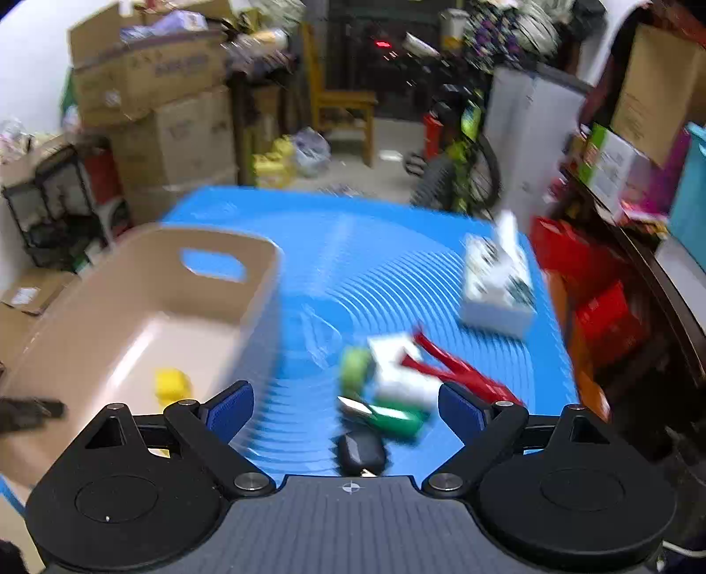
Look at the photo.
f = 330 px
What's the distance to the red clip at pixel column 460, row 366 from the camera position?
31.3 cm

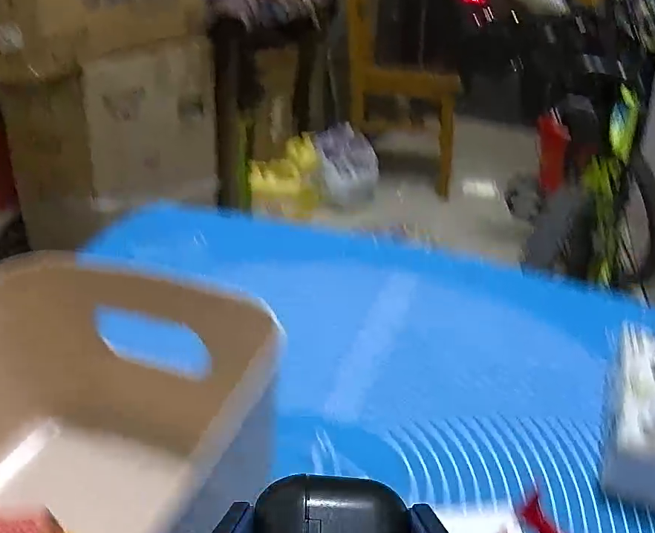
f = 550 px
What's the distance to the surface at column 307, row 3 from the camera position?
152.0 cm

